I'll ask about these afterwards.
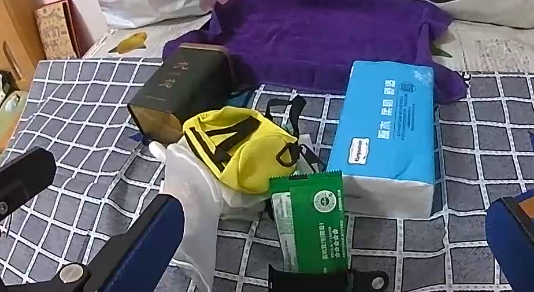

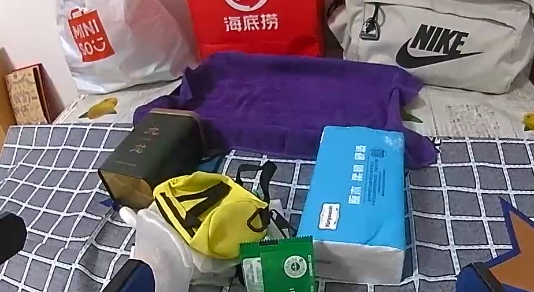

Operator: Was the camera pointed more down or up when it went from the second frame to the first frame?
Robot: Down.
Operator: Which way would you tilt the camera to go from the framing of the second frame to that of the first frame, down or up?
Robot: Down.
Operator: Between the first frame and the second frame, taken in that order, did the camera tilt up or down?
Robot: Up.
